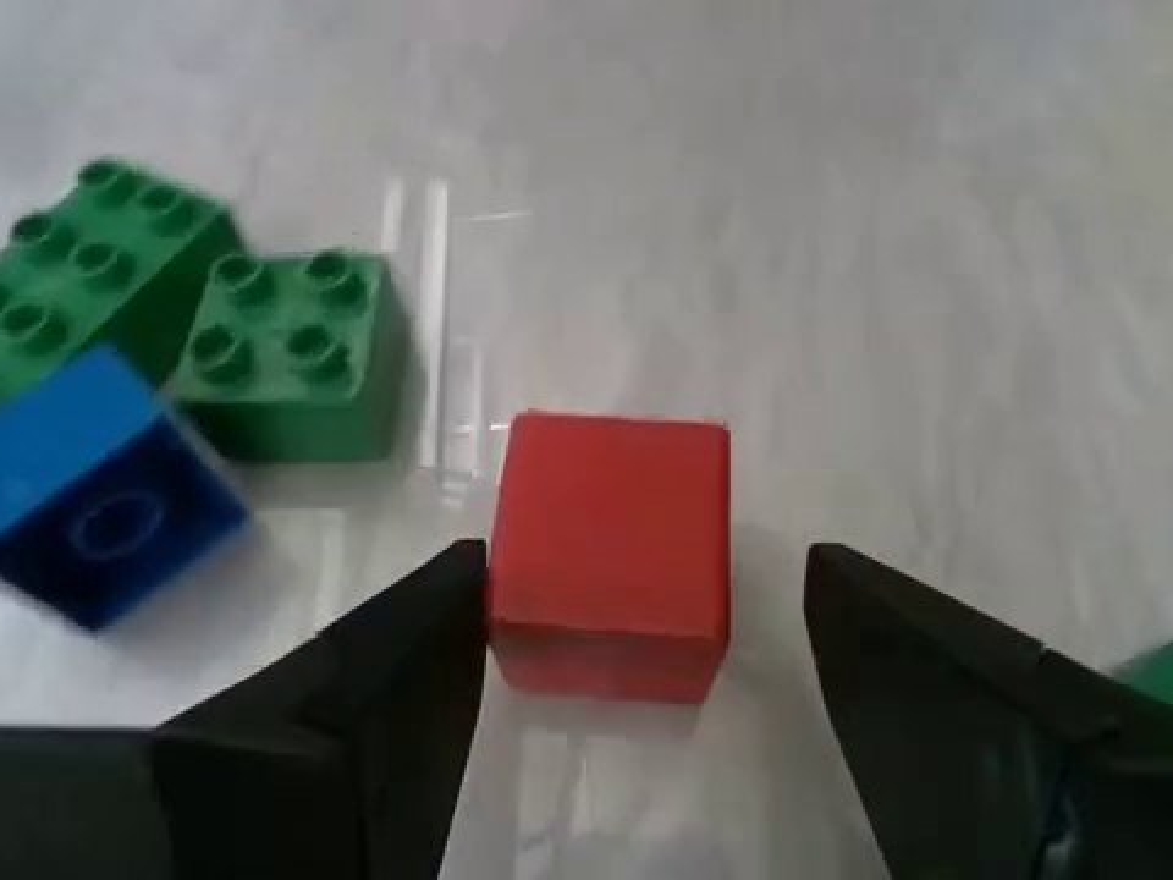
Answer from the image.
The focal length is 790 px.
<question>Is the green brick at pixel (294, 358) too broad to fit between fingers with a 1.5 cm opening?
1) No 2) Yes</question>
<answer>2)</answer>
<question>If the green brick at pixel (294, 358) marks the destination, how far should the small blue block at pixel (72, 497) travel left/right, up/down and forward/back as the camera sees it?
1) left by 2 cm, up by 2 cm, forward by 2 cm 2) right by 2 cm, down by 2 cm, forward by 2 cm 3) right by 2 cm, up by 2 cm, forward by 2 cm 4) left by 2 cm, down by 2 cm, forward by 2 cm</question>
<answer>3)</answer>
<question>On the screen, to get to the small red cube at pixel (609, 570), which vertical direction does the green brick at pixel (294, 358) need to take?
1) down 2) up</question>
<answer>1)</answer>
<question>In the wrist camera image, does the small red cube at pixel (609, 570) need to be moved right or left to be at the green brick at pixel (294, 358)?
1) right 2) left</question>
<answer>2)</answer>
